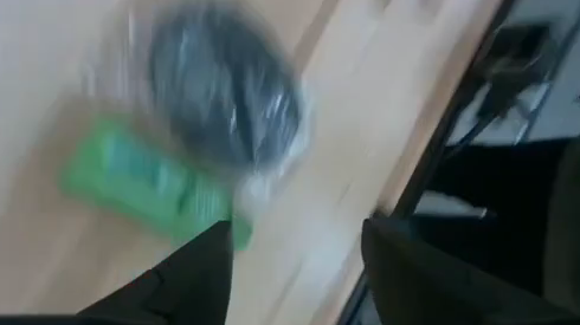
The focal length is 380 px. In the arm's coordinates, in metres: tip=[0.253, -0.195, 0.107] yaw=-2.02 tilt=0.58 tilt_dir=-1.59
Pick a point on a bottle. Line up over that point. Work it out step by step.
Bottle: at (149, 179)
Spot straight below the gripper: (192, 185)
Offset right in the image ≈ -0.021 m
Offset up in the image ≈ 0.005 m
Image right, in the arm's axes = (cos(yaw), sin(yaw)) = (cos(-2.02), sin(-2.02)) = (-0.434, -0.901)
Image up, in the arm's axes = (-sin(yaw), cos(yaw)) = (0.901, -0.434)
Move = offset right × image right + offset up × image up = -0.021 × (-0.434, -0.901) + 0.005 × (0.901, -0.434) = (0.014, 0.017) m
Goal = tip + move = (0.253, -0.195) + (0.014, 0.017) = (0.267, -0.178) m
Length of the move = √(0.014² + 0.017²) = 0.022 m
Lined up before moving (within 0.02 m)? 0.022 ≥ 0.02, so no
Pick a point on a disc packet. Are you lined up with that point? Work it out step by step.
Disc packet: at (224, 95)
Spot straight below the gripper: (192, 185)
Offset right in the image ≈ 0.019 m
Offset up in the image ≈ 0.045 m
Image right, in the arm's axes = (cos(yaw), sin(yaw)) = (cos(-2.02), sin(-2.02)) = (-0.434, -0.901)
Image up, in the arm's axes = (-sin(yaw), cos(yaw)) = (0.901, -0.434)
Move = offset right × image right + offset up × image up = 0.019 × (-0.434, -0.901) + 0.045 × (0.901, -0.434) = (0.032, -0.037) m
Goal = tip + move = (0.253, -0.195) + (0.032, -0.037) = (0.285, -0.232) m
Length of the move = √(0.032² + (-0.037)²) = 0.049 m
Lined up (within 0.02 m)? 0.049 ≥ 0.02, so no
